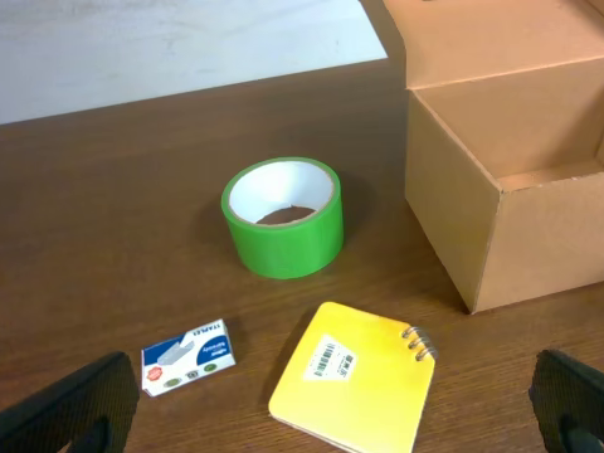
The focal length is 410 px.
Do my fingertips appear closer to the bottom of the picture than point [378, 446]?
no
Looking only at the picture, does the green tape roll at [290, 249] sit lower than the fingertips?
no
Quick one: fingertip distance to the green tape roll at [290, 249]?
19.4 centimeters
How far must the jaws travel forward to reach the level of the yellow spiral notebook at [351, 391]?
9.1 centimeters
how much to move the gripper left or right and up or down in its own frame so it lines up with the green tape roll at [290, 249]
3.5 centimeters to the left, 6.7 centimeters down
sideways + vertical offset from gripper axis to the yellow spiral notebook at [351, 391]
0.7 centimeters to the right, 10.8 centimeters down
